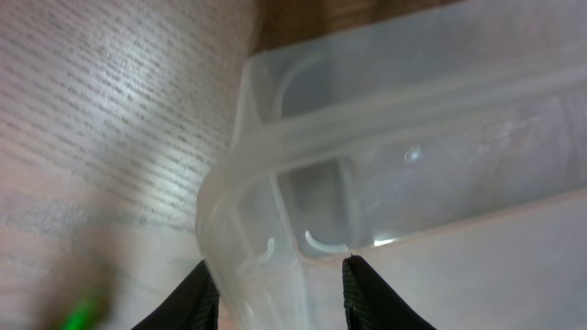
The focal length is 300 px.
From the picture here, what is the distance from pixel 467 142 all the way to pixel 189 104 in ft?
0.546

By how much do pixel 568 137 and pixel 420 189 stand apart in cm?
10.7

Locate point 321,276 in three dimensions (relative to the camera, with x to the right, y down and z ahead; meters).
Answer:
(0.021, 0.088, 0.236)

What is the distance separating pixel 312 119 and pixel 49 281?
199mm

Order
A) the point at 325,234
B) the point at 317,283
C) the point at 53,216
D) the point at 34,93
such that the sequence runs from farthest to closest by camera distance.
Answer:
the point at 317,283
the point at 325,234
the point at 53,216
the point at 34,93

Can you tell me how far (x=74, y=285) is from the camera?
197 mm

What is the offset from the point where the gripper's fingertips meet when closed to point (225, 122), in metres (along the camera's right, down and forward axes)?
(-0.034, -0.056, 0.055)

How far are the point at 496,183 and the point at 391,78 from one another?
0.429 feet

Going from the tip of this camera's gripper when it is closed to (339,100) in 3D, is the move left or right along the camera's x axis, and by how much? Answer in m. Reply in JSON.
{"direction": "right", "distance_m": 0.024}

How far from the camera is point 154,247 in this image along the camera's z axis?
0.190 m

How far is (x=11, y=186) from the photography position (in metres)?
0.149

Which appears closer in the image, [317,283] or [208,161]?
[208,161]

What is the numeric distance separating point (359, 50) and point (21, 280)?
24.4cm

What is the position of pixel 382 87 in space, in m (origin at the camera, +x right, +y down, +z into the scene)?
(0.045, -0.041, 0.155)

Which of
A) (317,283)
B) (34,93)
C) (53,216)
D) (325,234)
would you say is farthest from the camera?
(317,283)

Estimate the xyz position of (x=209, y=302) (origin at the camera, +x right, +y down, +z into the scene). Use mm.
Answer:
(-24, 38, 83)

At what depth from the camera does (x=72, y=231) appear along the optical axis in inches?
6.76

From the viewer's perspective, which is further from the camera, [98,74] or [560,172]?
[560,172]

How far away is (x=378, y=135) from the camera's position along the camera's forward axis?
6.79 inches

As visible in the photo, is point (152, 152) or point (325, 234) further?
point (325, 234)

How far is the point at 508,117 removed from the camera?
0.598ft

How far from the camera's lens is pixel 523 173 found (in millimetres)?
215

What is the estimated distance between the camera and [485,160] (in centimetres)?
20.0

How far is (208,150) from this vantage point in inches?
6.21

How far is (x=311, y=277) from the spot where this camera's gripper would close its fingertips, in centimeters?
15.0

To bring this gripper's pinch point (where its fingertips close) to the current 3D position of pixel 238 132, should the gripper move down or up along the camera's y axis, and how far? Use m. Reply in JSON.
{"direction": "up", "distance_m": 0.051}

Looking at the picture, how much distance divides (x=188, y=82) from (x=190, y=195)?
67mm
